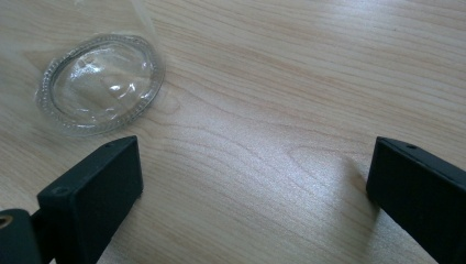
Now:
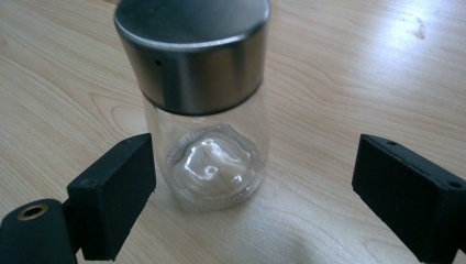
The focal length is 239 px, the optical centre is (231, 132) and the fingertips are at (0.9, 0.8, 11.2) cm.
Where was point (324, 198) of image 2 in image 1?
[243, 104]
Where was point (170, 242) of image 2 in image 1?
[34, 183]
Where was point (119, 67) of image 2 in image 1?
out of view
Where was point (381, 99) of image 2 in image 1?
out of view
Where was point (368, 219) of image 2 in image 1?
[297, 123]
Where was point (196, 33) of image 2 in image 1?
out of view
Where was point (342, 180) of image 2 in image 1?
[267, 81]
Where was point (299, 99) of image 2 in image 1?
out of view
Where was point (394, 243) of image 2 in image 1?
[326, 147]
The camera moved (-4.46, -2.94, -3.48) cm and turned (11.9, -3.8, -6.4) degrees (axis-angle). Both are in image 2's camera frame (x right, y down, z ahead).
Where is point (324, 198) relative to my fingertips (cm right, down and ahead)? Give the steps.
In image 1: (243, 104)
Lens distortion: small
Corrected for the turn = (243, 104) rotated by (-11.9, 3.8, 6.4) degrees = (259, 156)
Shift in x = 259 - 324 = -65 px
Pixels from centre = 259 - 231 = 28 px
Depth = (focal length * move right - pixels from centre * move ahead) / shift = (239 * (-4.46) - 28 * (-3.48)) / (-65) = (-1065.94 - (-97.44)) / (-65) = -968.5 / (-65) = 14.9 cm
Right of the camera = (x - centre x) * depth / focal length = (324 - 231) * 14.9 / 239 = 5.8 cm
Down from the camera = (y - centre y) * depth / focal length = (198 - 132) * 14.9 / 239 = 4.1 cm
From the fingertips = (right, down, depth) - fingertips = (5.8, 4.1, 14.9) - (0.9, 0.8, 11.2) = (4.9, 3.3, 3.7) cm
Between the fingers? no
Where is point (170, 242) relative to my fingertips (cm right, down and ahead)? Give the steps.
In image 1: (34, 183)
Lens distortion: small
Corrected for the turn = (34, 183) rotated by (-11.9, 3.8, 6.4) degrees = (42, 211)
Shift in x = 42 - 170 = -128 px
Pixels from centre = 42 - 231 = -189 px
Depth = (focal length * move right - pixels from centre * move ahead) / shift = (239 * (-4.46) - (-189) * (-3.48)) / (-128) = (-1065.94 - 657.72) / (-128) = -1723.66 / (-128) = 13.5 cm
Right of the camera = (x - centre x) * depth / focal length = (170 - 231) * 13.5 / 239 = -3.4 cm
Down from the camera = (y - centre y) * depth / focal length = (242 - 132) * 13.5 / 239 = 6.2 cm
From the fingertips = (right, down, depth) - fingertips = (-3.4, 6.2, 13.5) - (0.9, 0.8, 11.2) = (-4.3, 5.4, 2.3) cm
Between the fingers? no
